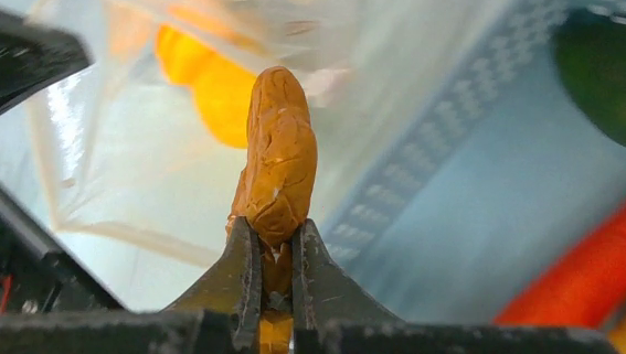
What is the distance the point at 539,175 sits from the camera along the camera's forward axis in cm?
30.3

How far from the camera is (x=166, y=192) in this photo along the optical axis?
42.1 centimetres

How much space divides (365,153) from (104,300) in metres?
0.276

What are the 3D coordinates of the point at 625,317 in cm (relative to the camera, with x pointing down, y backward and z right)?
(7.2, -25.3, 16.0)

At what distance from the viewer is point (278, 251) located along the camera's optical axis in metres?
0.114

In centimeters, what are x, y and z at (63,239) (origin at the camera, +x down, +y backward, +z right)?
(6.4, -46.3, -25.2)

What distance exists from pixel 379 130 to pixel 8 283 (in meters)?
0.408

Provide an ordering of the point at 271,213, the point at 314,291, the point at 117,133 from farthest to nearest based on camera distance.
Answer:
the point at 117,133
the point at 271,213
the point at 314,291

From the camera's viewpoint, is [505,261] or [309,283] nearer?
[309,283]

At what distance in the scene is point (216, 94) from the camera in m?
0.326

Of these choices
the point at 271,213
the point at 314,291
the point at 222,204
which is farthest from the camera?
the point at 222,204

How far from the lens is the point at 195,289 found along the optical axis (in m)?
0.088

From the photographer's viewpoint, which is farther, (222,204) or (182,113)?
(182,113)

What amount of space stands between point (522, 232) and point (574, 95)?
8.6 centimetres

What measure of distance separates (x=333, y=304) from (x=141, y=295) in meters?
0.374

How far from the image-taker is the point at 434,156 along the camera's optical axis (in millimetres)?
321

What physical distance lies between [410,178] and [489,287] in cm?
8.3

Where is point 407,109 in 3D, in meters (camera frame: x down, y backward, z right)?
(-0.048, -0.345, 0.067)

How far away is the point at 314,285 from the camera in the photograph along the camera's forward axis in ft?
0.300

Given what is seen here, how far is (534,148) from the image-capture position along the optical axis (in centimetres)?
30.8

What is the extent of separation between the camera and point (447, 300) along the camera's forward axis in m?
0.309

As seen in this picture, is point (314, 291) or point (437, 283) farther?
point (437, 283)

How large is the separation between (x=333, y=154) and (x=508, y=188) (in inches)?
4.83
